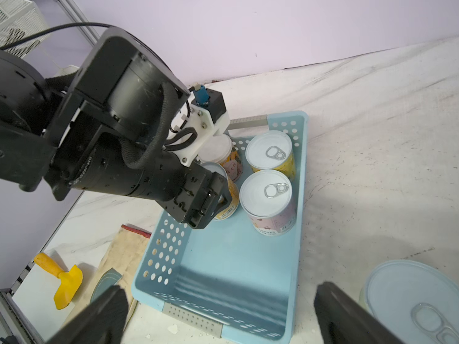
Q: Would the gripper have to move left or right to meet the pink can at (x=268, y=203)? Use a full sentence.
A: With respect to the fingers, the pink can at (x=268, y=203) is located on the right.
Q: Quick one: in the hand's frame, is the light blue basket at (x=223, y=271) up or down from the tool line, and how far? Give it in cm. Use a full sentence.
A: The up/down offset of the light blue basket at (x=223, y=271) from the tool axis, in the gripper's own frame, is 18.1 cm down.
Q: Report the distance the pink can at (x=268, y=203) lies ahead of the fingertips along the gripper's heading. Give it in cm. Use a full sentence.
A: In the pointing direction, the distance still to close between the jaws and the pink can at (x=268, y=203) is 17.8 cm.
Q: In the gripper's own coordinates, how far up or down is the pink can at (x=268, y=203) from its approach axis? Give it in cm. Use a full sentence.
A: The up/down move of the end effector in its own frame that lines it up with the pink can at (x=268, y=203) is 7.0 cm down.
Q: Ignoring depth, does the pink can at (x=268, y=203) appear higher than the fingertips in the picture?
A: Yes.
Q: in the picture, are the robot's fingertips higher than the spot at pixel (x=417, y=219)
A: No.
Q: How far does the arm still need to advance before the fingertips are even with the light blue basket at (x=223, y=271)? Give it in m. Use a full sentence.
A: The axial distance from the jaws to the light blue basket at (x=223, y=271) is 0.166 m.
